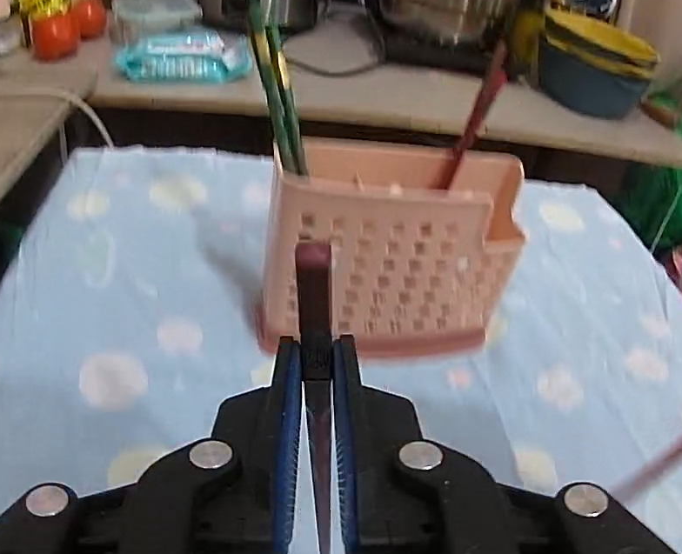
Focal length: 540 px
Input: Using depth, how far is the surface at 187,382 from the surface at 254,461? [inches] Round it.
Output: They're about 11 inches apart.
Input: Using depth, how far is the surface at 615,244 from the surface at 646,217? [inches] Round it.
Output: They're about 21 inches apart.
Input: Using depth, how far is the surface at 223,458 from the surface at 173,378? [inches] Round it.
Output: They're about 12 inches apart.
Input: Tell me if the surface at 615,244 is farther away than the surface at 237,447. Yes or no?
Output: yes
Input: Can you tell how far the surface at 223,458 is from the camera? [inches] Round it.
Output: Approximately 3 inches.
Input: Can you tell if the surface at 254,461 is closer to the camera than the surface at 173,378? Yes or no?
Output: yes
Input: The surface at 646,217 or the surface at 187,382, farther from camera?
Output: I think the surface at 646,217.
